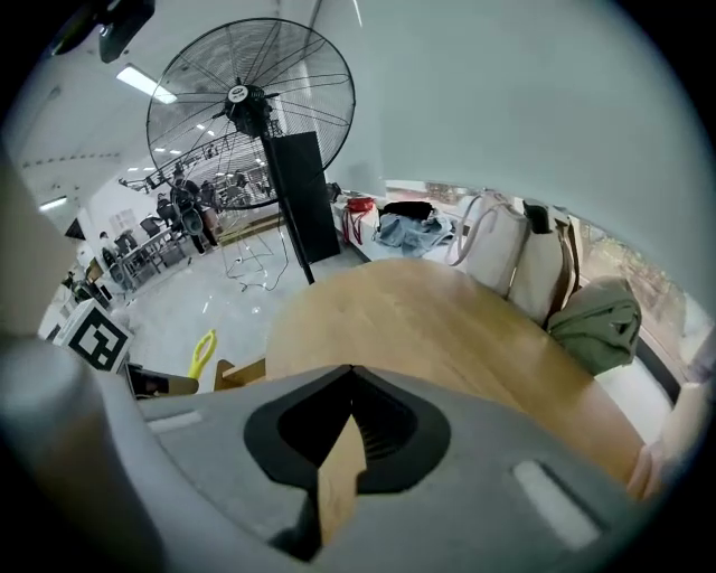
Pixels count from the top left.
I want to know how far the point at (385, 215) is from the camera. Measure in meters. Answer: ~0.794 m
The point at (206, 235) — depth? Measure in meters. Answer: ~2.322 m
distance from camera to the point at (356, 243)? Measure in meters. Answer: ~1.373 m
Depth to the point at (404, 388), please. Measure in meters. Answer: ~0.075 m
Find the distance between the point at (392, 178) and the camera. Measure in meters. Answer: ~0.871 m
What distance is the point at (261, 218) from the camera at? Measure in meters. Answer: ~2.854 m
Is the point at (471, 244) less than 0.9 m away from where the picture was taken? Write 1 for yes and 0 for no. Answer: 1
